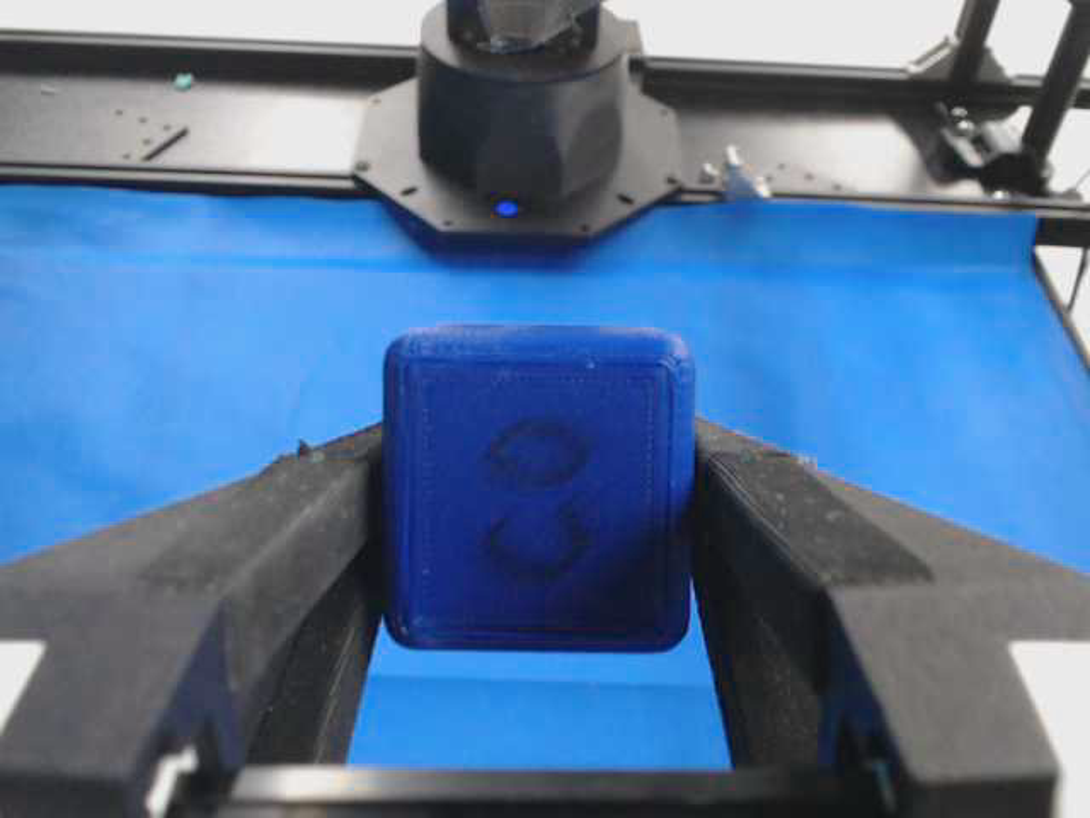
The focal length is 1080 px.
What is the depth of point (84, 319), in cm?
58.3
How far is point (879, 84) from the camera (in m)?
0.790
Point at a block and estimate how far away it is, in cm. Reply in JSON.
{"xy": [537, 513], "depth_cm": 13.6}
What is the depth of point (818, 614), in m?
0.096
